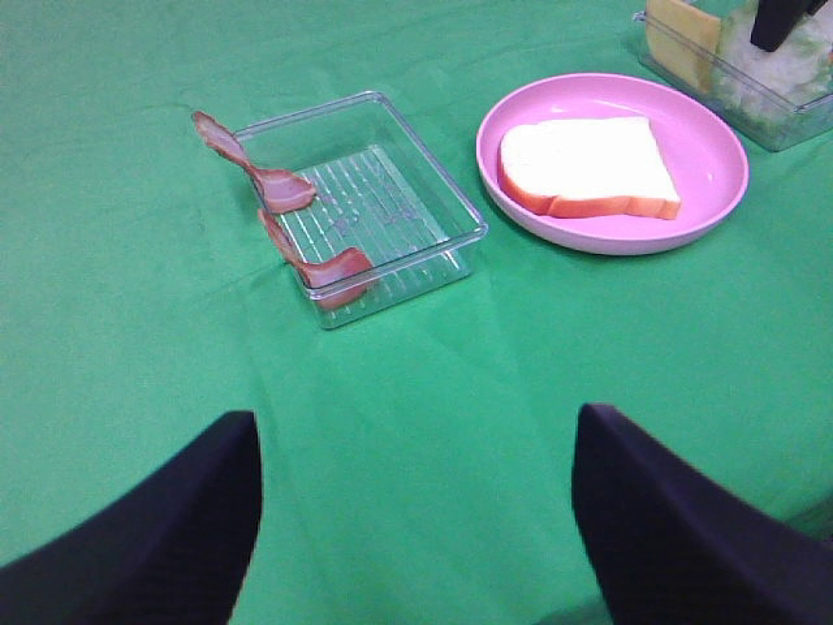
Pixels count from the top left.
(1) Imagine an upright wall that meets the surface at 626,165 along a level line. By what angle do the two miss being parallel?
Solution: 87°
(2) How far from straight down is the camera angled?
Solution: 38°
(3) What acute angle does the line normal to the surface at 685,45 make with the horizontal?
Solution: 12°
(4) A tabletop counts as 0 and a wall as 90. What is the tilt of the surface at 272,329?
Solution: 0°
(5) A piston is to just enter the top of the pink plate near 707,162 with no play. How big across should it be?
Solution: 0.199 metres
